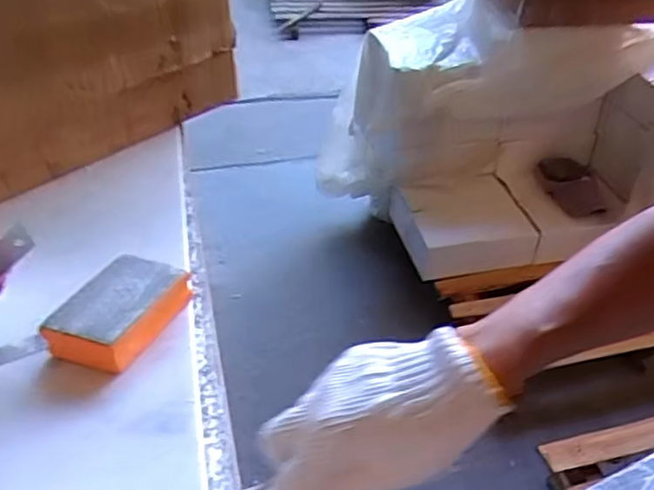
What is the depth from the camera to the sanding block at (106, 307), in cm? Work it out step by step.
Opposite edges: (67, 362), (166, 264)
True size across the view ≈ 10.4 cm
Size in the image = √((166 - 67)² + (362 - 264)²) = 139 px
Focal length ≈ 610 px
Depth = focal length × true size / size in the image = 610 × 10.4 / 139 = 45.6 cm
